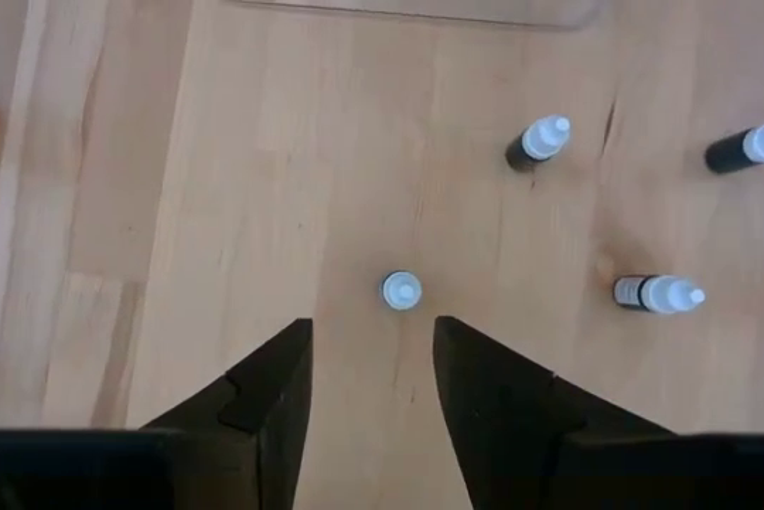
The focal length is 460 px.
Horizontal move in the image needed to bring the white cap at (548, 135) to the small white-capped bottle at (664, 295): right.
the on-screen vertical direction for getting the small white-capped bottle to the white cap at (548, 135) is up
